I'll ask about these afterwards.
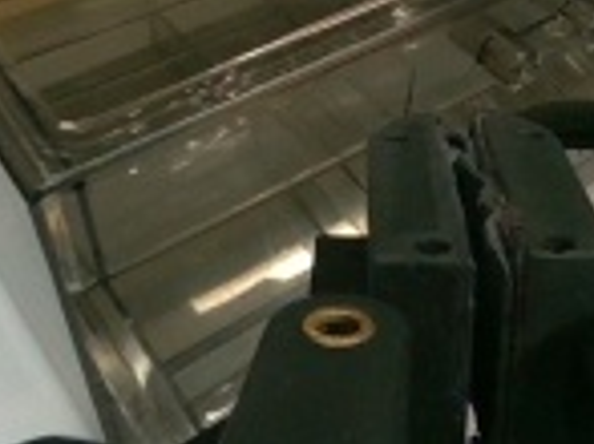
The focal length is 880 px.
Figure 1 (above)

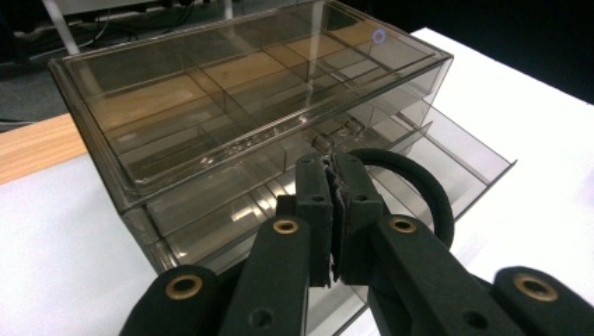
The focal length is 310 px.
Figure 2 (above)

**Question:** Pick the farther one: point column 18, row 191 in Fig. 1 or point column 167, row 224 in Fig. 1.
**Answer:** point column 167, row 224 in Fig. 1

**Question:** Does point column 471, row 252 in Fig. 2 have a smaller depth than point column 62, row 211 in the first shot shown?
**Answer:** No.

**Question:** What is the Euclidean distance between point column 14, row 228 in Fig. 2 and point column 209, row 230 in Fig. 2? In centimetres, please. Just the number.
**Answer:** 16

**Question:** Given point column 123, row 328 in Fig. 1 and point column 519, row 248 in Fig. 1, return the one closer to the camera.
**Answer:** point column 519, row 248 in Fig. 1

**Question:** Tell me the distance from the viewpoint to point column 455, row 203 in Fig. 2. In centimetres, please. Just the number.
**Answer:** 26

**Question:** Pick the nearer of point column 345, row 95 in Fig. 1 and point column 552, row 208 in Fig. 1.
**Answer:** point column 552, row 208 in Fig. 1

